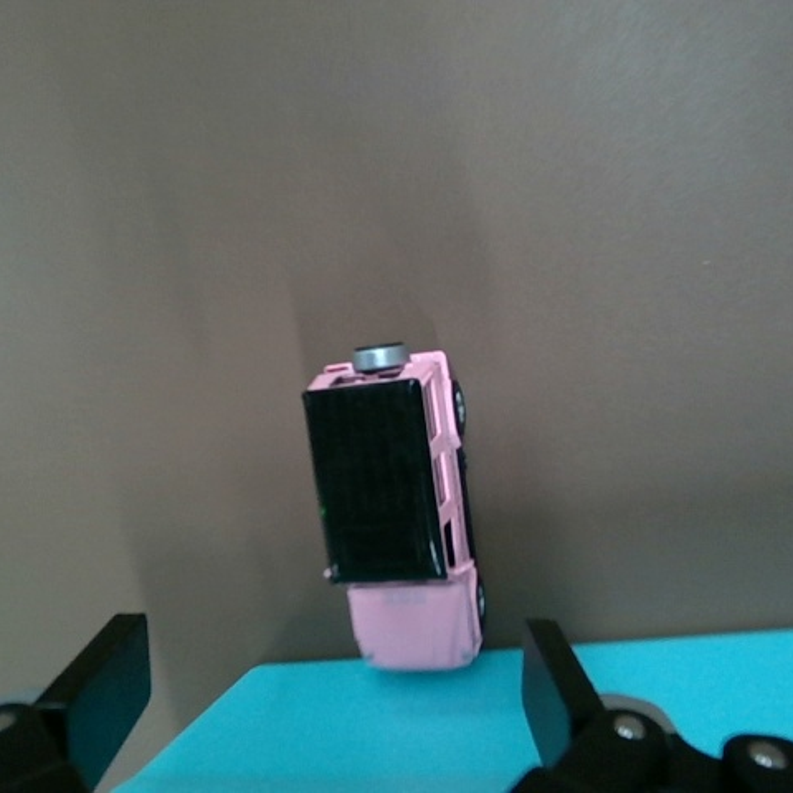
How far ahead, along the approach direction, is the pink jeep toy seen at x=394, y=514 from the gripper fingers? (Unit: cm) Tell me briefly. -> Roughly 5.5 centimetres.
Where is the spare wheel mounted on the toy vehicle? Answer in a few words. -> On its back end
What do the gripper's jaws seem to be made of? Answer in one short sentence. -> They seem to be made of black plastic or metal.
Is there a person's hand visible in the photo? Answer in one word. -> No
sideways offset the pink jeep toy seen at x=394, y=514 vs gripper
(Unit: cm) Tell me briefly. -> I'd say 1.5 centimetres to the right.
